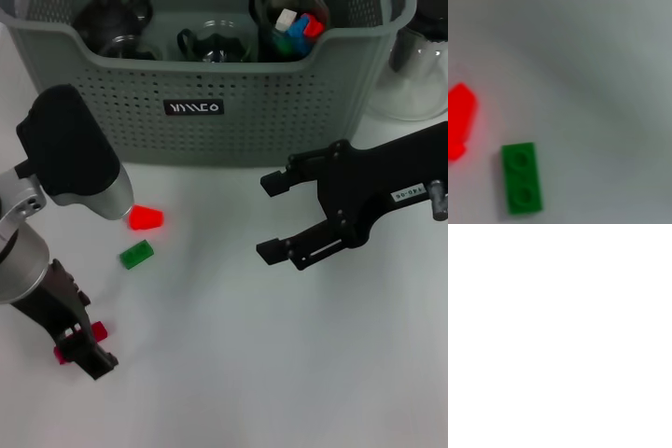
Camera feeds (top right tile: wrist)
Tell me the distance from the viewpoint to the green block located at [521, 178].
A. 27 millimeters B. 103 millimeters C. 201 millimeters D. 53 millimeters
C. 201 millimeters
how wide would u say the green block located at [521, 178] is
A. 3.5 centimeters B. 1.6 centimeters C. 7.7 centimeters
B. 1.6 centimeters
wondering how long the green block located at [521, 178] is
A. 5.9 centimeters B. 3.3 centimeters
B. 3.3 centimeters
